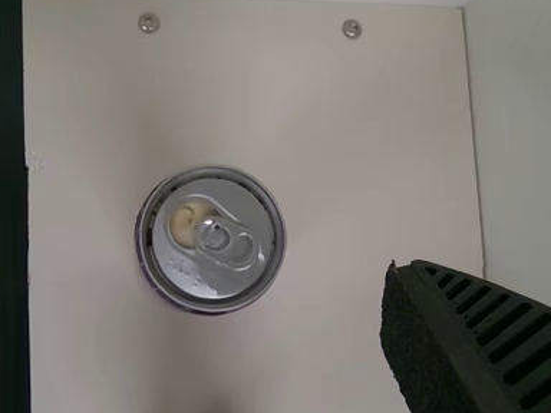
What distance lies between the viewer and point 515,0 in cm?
37.1

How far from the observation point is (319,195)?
1.238 feet

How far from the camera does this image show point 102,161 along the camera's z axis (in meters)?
0.35

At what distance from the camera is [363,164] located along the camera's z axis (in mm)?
388

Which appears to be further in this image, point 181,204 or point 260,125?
point 260,125

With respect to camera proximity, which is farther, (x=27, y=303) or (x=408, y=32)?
(x=408, y=32)

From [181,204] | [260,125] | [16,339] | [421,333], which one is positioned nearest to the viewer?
[421,333]

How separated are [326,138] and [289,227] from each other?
0.07m

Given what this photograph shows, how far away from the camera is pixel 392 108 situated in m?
0.40

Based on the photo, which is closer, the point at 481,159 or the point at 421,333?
the point at 421,333

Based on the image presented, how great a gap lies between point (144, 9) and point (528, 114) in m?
0.25

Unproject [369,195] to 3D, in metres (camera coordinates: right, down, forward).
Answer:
(0.062, -0.007, 0.385)

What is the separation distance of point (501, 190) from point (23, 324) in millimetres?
315

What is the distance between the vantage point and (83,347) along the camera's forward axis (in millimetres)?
328

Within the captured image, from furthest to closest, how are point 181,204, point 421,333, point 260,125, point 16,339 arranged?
point 260,125 → point 16,339 → point 181,204 → point 421,333

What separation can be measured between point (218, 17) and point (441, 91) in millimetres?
162

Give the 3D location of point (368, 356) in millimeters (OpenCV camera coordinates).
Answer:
(60, 98, 368)

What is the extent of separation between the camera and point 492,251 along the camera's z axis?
391 mm

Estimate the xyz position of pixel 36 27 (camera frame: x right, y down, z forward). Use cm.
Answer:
(-15.1, -11.3, 35.2)

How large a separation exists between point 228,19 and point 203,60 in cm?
3.5

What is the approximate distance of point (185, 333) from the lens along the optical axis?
343mm

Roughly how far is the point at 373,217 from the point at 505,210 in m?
0.08

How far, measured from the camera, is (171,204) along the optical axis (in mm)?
206
